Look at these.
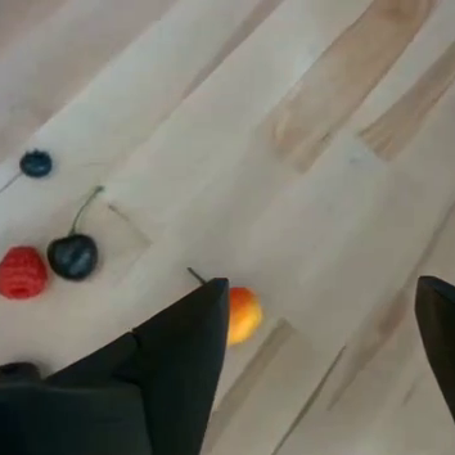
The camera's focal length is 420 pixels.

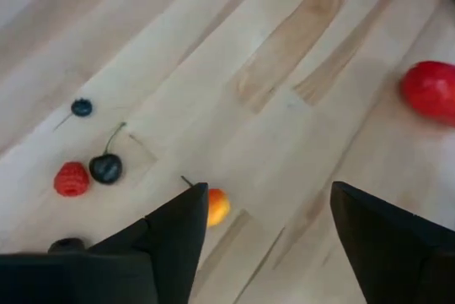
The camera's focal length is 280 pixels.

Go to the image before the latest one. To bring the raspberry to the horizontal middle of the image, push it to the right.
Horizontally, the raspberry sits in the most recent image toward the left.
